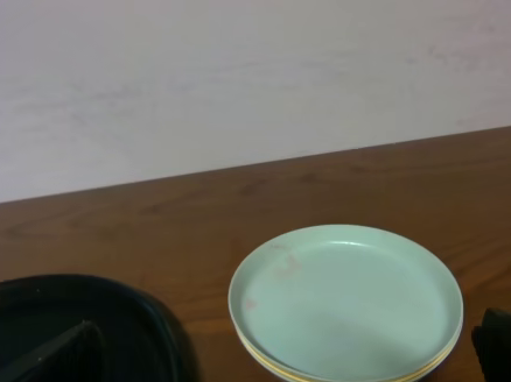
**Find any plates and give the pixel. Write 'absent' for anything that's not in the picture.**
(344, 305)

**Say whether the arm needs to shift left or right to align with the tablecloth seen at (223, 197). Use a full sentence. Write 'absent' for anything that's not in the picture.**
absent

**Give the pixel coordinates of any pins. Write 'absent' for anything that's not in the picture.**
absent

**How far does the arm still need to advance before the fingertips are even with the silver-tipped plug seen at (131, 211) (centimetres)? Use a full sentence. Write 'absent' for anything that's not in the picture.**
absent

